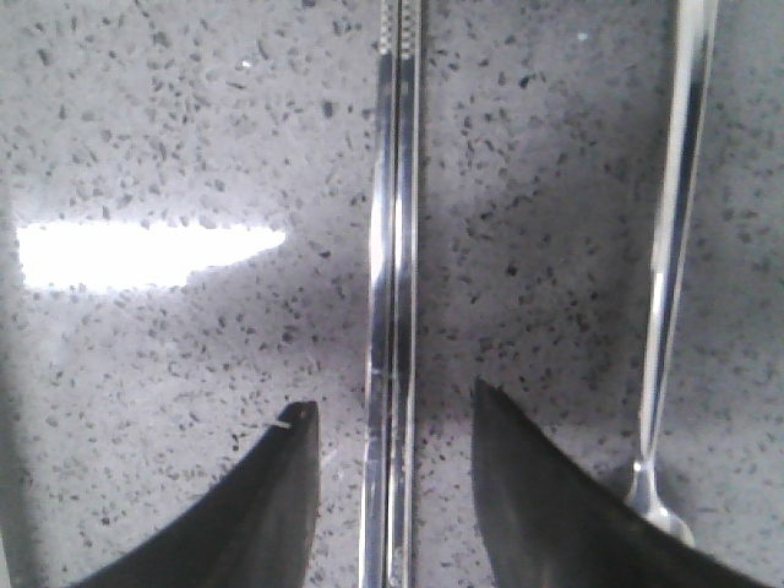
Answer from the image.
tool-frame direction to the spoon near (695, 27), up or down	Up.
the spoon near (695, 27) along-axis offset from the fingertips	0.042 m.
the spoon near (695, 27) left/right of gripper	Right.
